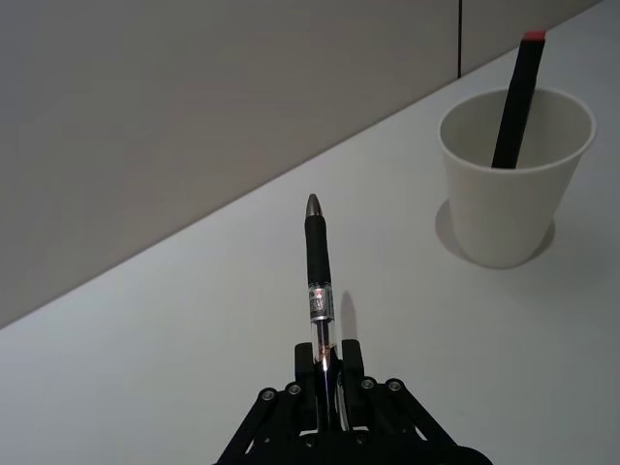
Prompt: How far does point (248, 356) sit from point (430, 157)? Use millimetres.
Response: 270 millimetres

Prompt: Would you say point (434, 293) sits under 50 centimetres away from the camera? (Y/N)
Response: Y

